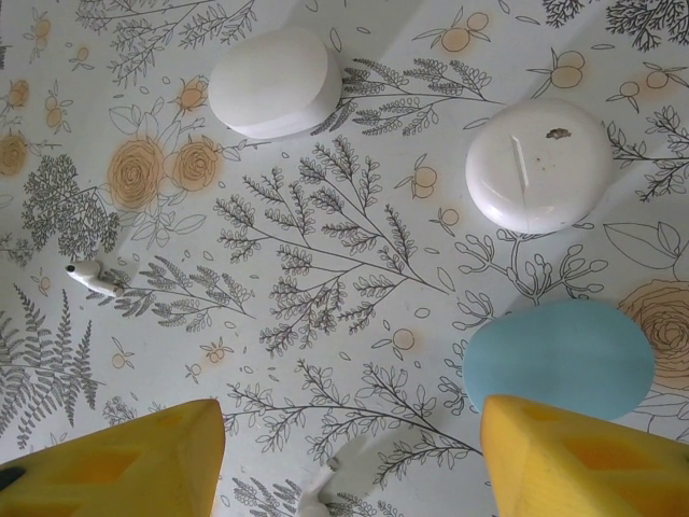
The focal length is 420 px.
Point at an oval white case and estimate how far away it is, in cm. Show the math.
Pixel: (275, 81)
Opposite edges: (211, 106), (339, 64)
Apparent size = sqrt((339 - 211)^2 + (106 - 64)^2) = 135 px
Physical size ≈ 6.0 cm
Depth = focal length * physical size / apparent size = 420 * 6.0 / 135 = 18.7 cm
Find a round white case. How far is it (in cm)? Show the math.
Pixel: (538, 166)
Opposite edges: (538, 100), (538, 234)
Apparent size = 234 - 100 = 134 px
Physical size ≈ 4.7 cm
Depth = focal length * physical size / apparent size = 420 * 4.7 / 134 = 14.7 cm
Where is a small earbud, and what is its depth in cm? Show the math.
Pixel: (95, 279)
Opposite edges: (73, 262), (121, 292)
Apparent size = sqrt((121 - 73)^2 + (292 - 262)^2) = 57 px
Physical size ≈ 2.9 cm
Depth = focal length * physical size / apparent size = 420 * 2.9 / 57 = 21.4 cm
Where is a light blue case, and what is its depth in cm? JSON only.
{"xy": [557, 358], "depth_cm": 13.6}
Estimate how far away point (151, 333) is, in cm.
22.4
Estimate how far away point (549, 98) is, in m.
0.165
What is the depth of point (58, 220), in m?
0.252
